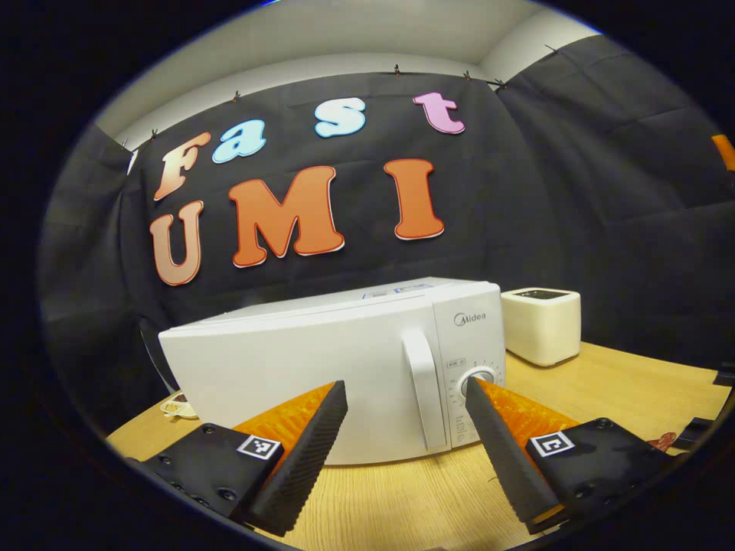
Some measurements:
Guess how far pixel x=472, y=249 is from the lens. That's 26.2 in.
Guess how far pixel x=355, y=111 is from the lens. That's 29.1 in.
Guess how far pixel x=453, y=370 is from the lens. That's 7.9 in.
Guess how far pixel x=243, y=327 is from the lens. That's 8.0 in.
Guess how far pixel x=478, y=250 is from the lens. That's 26.0 in.
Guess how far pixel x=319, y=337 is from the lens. That's 7.8 in.
